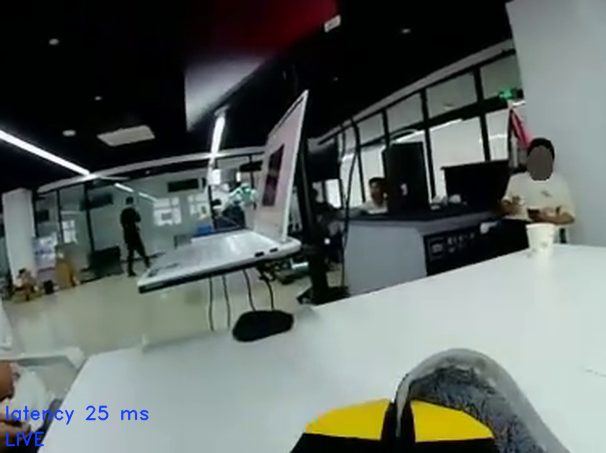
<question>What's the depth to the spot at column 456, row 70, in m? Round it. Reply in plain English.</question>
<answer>Maybe 3.5 m.</answer>
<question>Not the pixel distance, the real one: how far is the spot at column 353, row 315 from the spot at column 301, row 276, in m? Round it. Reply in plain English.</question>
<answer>Around 3.8 m.</answer>
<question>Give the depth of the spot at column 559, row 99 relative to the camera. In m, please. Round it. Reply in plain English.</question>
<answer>Roughly 1.9 m from the viewpoint.</answer>
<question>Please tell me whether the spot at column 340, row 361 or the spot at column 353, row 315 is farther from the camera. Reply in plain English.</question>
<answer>The spot at column 353, row 315, by depth.</answer>
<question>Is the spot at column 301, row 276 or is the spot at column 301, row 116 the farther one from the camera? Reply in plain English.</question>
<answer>The spot at column 301, row 276.</answer>
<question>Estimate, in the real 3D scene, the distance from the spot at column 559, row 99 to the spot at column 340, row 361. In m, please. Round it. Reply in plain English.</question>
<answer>Around 2.6 m.</answer>
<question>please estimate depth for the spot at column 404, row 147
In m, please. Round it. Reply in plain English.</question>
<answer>I'd say 2.7 m.</answer>
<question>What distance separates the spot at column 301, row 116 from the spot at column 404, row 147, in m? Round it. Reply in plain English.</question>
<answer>Roughly 2.4 m in a straight line.</answer>
